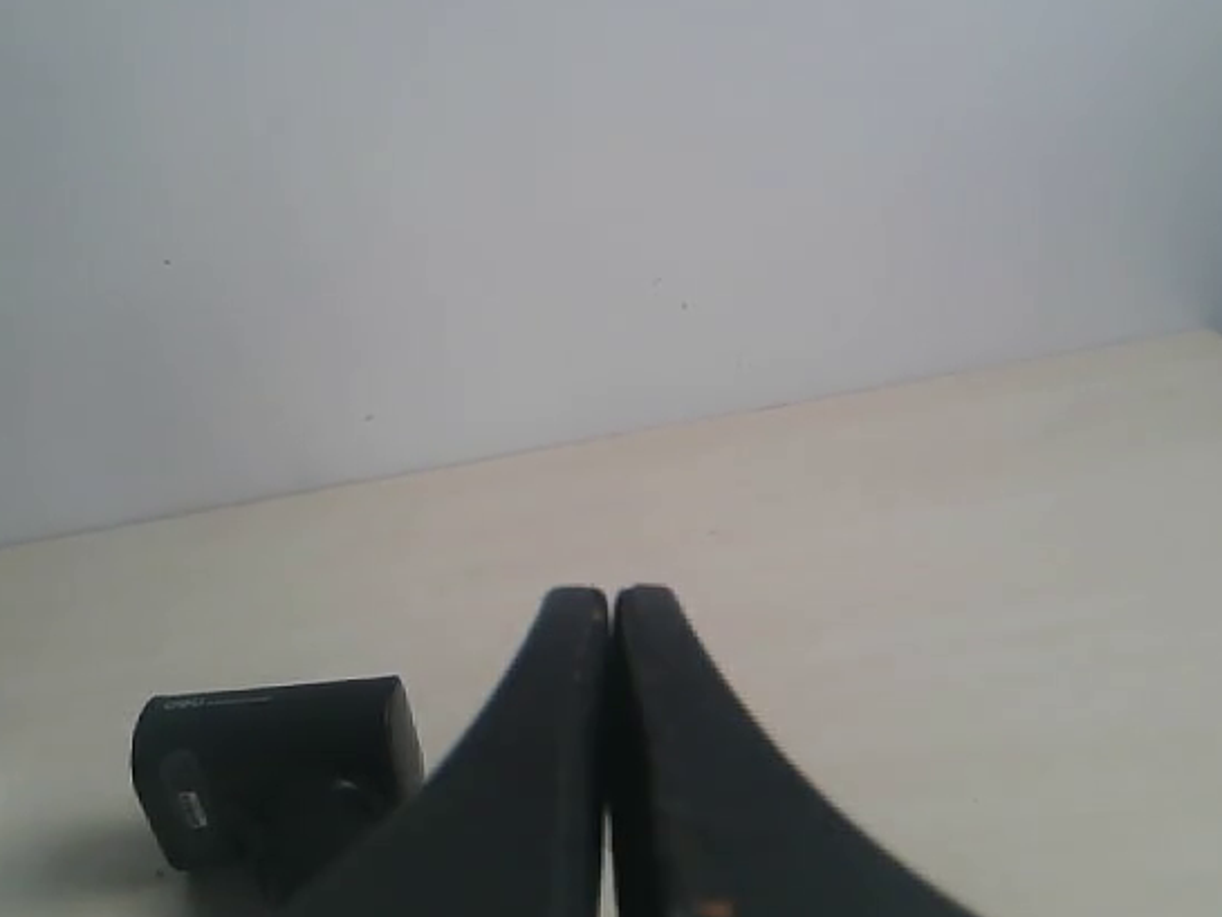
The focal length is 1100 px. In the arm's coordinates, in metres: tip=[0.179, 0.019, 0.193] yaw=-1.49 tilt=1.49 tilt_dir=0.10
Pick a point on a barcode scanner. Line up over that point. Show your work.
Barcode scanner: pixel (265, 779)
Spot straight below the gripper: below the image
Gap right in the image ≈ -0.155 m
Gap up in the image ≈ 0.197 m
Image right, in the arm's axes = (cos(yaw), sin(yaw)) = (cos(-1.49), sin(-1.49)) = (0.081, -0.997)
Image up, in the arm's axes = (-sin(yaw), cos(yaw)) = (0.997, 0.081)
Move = gap right × image right + gap up × image up = -0.155 × (0.081, -0.997) + 0.197 × (0.997, 0.081) = (0.184, 0.170) m
Goal = tip + move = (0.179, 0.019) + (0.184, 0.170) = (0.363, 0.189) m
Distance to move = √(0.184² + 0.170²) = 0.251 m
Lined up before moving (within 0.02 m)? 0.251 ≥ 0.02, so no
